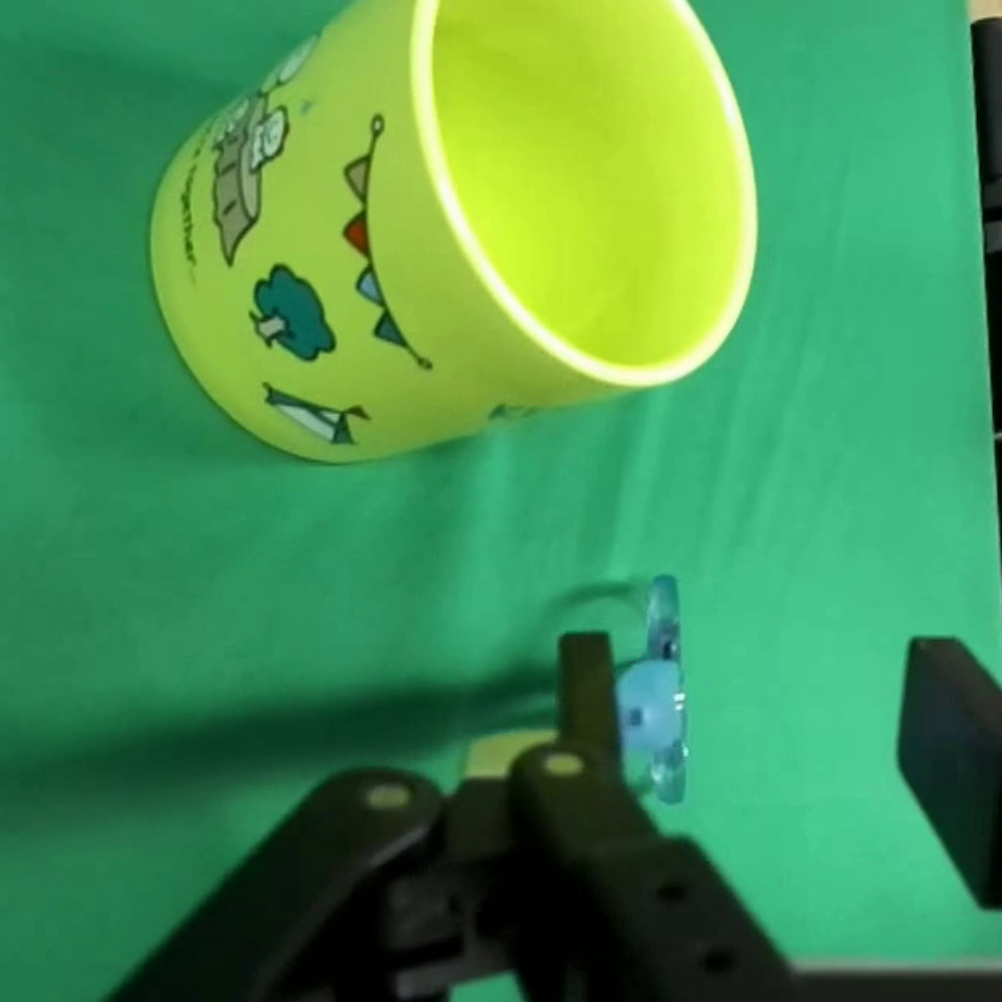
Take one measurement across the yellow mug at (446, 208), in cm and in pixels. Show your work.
Real size ~ 12.3 cm
Endpoints: (155, 284), (743, 131)
Size in the image = sqrt((743 - 155)**2 + (284 - 131)**2) = 608 px
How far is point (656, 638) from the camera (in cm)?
33.5
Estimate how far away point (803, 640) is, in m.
0.398
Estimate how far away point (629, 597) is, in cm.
33.8
